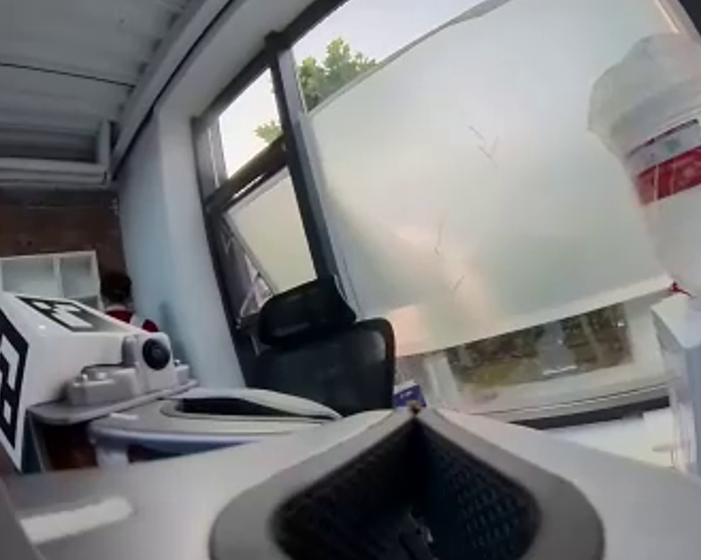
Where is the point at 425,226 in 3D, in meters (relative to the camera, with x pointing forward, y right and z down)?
(1.230, 0.291, -0.210)

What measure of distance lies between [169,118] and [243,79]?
0.627 metres

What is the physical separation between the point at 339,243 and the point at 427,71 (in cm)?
84.3

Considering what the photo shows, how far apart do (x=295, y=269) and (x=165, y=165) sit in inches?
44.30

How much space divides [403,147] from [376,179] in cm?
18.5

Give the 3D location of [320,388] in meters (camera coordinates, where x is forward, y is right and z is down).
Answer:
(0.962, -0.094, 0.326)

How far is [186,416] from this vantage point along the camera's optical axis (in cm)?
13.6

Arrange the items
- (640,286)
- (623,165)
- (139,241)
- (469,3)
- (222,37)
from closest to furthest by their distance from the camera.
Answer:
(623,165) → (640,286) → (469,3) → (222,37) → (139,241)

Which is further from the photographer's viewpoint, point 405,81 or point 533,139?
point 405,81

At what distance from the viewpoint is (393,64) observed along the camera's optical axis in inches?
47.25

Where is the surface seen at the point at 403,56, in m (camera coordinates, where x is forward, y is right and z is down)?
(1.164, 0.192, -0.942)

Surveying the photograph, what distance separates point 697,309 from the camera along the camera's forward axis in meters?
0.362

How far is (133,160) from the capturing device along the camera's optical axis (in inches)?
88.87

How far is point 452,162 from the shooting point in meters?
1.116

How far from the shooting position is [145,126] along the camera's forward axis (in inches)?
81.37

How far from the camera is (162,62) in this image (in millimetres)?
1613

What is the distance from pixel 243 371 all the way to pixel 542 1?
7.890 feet

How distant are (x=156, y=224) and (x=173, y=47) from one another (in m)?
1.075

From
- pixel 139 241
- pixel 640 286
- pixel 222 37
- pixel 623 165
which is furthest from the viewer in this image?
pixel 139 241

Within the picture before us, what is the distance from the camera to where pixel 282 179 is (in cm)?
174.0

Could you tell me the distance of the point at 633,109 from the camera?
1.135 ft

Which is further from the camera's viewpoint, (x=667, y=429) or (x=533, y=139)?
(x=533, y=139)

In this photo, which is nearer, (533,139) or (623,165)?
(623,165)
